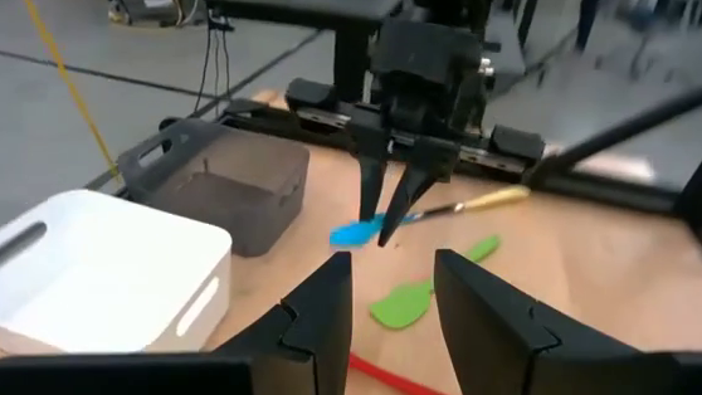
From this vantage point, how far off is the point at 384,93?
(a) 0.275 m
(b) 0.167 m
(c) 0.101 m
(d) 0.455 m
(a) 0.275 m

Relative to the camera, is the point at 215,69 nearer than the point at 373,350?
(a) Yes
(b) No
(b) No

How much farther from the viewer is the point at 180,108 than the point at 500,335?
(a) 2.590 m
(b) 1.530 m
(a) 2.590 m

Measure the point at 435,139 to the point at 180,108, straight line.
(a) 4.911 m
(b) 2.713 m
(b) 2.713 m

